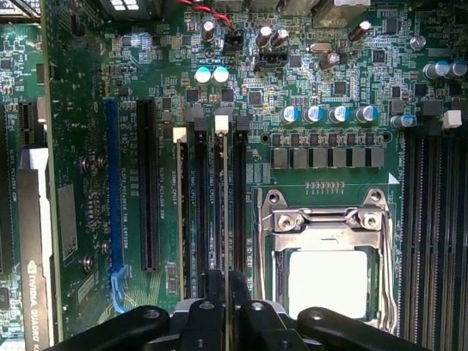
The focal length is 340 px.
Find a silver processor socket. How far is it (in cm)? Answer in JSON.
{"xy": [327, 260], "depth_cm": 18.1}
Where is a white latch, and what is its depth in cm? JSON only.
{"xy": [221, 123], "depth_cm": 16.4}
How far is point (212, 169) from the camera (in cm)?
18.0
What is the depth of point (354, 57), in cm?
18.0
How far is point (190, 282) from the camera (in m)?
0.185
